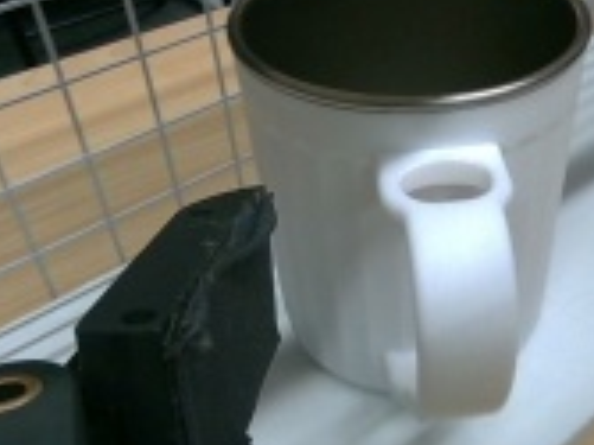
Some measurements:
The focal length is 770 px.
How far is the mug at x=403, y=119 from where the picture was taken, in cm? Just the number. 15.6
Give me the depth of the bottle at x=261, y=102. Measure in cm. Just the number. bottle not visible
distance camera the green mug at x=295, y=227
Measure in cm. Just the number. not visible
